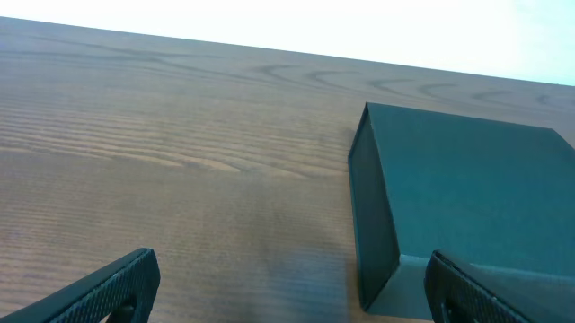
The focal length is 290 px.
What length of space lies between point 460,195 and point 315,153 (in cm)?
17.6

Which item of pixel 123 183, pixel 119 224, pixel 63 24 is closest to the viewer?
pixel 119 224

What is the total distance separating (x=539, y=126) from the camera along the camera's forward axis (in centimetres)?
48.2

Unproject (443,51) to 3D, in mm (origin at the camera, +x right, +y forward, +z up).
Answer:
(315, 592, 226)

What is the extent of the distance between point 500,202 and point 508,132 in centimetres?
11.3

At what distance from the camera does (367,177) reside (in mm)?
266

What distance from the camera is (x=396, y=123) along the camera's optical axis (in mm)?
283

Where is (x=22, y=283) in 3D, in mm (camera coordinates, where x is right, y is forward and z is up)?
(-196, 213, -90)

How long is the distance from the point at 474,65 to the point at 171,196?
0.65m

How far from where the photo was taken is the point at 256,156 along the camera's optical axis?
345 millimetres

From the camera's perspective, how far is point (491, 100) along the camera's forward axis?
532 mm

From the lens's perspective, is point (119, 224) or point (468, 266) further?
point (119, 224)

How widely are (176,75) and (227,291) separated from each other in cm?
35.9

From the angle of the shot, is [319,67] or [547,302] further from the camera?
[319,67]

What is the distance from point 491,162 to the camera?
251mm

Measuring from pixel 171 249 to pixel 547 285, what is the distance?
27.1cm

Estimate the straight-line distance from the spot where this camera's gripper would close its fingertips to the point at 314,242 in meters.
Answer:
0.18

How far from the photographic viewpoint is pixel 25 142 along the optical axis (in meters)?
0.32

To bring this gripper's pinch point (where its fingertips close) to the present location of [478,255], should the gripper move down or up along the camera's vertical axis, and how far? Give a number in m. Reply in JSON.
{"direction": "down", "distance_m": 0.025}

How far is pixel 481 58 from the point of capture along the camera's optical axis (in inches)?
23.65

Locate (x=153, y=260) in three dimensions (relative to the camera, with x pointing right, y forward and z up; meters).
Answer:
(-0.044, 0.094, -0.032)

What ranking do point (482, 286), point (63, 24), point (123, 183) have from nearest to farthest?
point (482, 286)
point (123, 183)
point (63, 24)

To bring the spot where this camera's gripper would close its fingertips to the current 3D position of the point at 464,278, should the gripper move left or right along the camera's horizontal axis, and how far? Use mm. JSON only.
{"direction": "right", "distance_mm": 46}

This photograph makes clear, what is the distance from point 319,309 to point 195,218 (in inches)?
5.32

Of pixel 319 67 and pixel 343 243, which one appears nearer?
pixel 343 243

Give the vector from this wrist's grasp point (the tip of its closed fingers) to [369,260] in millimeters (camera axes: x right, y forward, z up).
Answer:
(64, 132, -44)

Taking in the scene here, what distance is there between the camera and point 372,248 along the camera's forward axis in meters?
0.23
